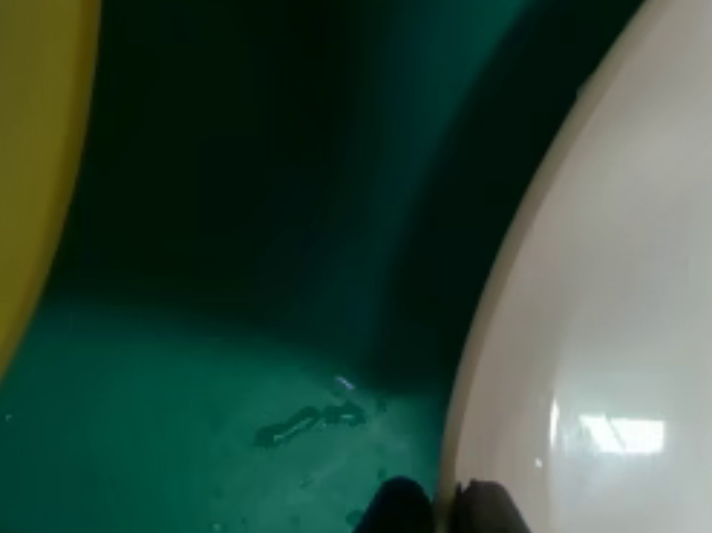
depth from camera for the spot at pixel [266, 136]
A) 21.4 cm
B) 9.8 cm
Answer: B
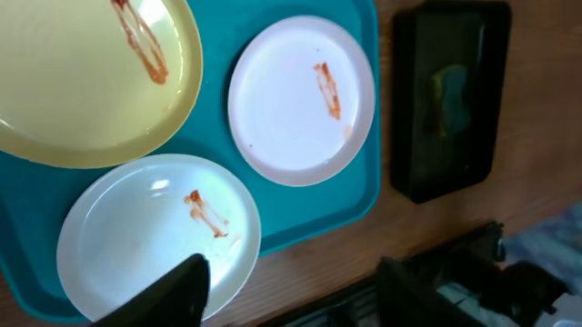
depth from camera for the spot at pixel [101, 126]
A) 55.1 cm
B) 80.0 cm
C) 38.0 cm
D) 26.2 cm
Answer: D
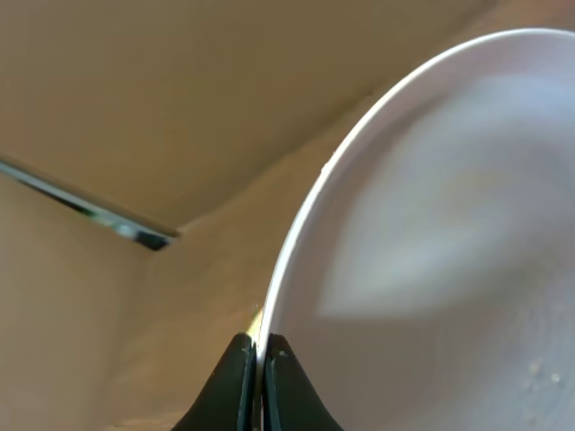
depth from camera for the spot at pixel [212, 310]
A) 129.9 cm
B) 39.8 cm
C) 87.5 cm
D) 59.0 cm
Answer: D
